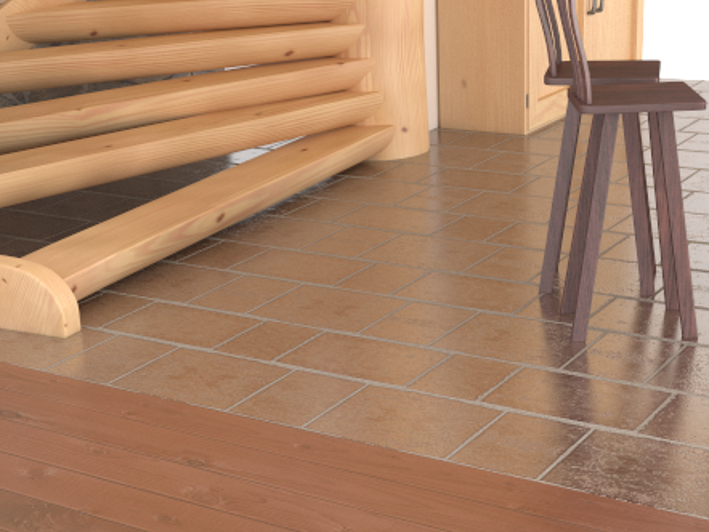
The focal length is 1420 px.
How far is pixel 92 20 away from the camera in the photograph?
7468 mm

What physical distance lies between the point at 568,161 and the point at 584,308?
0.70 m

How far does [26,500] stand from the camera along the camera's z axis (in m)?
4.07

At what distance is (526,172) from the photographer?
7567 mm

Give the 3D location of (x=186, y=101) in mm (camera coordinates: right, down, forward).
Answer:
(-839, -819, 7159)

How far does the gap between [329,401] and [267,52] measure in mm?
3331

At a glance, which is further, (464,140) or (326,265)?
(464,140)

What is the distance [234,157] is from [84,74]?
1249 mm

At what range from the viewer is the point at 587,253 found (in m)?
5.05

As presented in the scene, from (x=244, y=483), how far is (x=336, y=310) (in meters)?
1.54

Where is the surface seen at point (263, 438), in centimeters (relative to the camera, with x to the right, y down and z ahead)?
(-28, 54, 443)

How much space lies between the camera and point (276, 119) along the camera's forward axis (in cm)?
722

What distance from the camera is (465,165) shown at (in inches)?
306

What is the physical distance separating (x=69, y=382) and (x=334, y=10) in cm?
346

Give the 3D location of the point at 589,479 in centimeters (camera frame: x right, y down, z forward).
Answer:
(67, 61, 406)

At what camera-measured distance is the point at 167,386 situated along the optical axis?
487 cm

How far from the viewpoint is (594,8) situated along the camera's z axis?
29.2ft

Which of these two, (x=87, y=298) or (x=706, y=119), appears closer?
(x=87, y=298)

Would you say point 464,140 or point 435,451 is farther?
point 464,140

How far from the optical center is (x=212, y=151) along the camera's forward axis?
696 cm

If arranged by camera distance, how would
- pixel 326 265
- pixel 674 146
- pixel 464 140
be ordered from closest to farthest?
pixel 674 146 < pixel 326 265 < pixel 464 140

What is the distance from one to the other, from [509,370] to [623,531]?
1.19 m

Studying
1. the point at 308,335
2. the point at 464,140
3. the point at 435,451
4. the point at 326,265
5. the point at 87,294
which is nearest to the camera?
the point at 435,451
